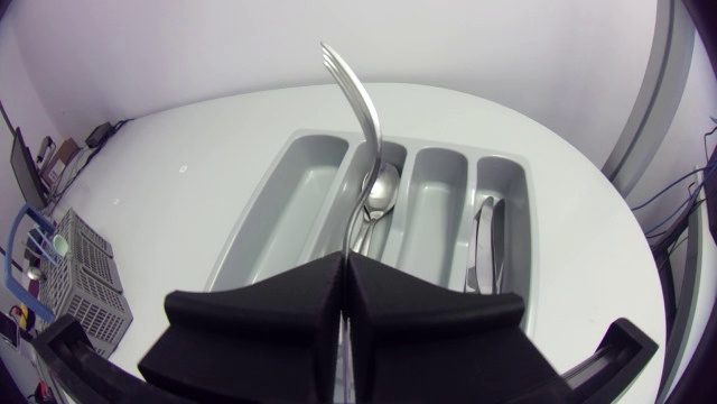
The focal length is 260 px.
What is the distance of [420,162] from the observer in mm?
265

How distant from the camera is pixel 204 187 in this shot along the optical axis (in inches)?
14.70

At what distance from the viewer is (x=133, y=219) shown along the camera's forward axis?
1.184 feet

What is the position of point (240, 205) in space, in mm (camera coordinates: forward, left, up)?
(333, 150, -23)

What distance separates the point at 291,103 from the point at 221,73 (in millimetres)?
265

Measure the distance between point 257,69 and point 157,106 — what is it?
0.498 metres

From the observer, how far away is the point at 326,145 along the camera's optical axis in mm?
312

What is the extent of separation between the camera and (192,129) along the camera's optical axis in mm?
522

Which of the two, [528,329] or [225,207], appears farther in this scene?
[225,207]

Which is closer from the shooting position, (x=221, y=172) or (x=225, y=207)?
(x=225, y=207)

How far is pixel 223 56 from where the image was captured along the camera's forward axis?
519 mm

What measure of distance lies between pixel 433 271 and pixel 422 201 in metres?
0.083

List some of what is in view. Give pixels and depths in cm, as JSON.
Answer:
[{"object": "knife", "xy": [485, 242], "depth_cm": 23.4}, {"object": "spoon", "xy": [381, 193], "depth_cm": 27.5}]

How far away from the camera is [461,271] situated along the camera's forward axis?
0.666 ft

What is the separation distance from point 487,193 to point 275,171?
25.0cm

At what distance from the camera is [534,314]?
0.139 metres

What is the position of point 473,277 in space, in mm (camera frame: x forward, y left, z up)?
(214, -120, -85)

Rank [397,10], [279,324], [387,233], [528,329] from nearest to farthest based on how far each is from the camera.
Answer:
[279,324]
[528,329]
[387,233]
[397,10]
